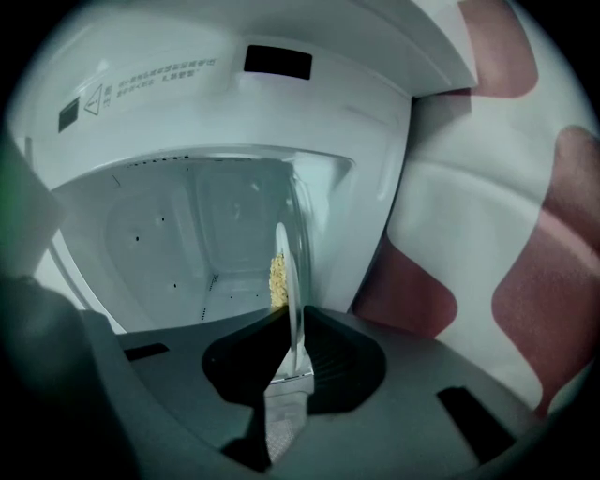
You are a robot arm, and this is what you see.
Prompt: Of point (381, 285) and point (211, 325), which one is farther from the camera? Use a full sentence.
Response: Seen from the camera, of point (211, 325) and point (381, 285) the further one is point (381, 285).

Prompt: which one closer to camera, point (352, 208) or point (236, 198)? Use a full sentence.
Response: Point (352, 208) and point (236, 198) differ in depth, and the closer of them is point (352, 208).

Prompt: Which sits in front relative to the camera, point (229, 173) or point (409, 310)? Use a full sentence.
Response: Comparing point (229, 173) with point (409, 310), the nearer to the camera is point (409, 310).

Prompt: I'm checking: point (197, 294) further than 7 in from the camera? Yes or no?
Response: Yes.

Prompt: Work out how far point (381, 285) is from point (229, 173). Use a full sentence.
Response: The estimated distance from point (229, 173) to point (381, 285) is 11.8 in.

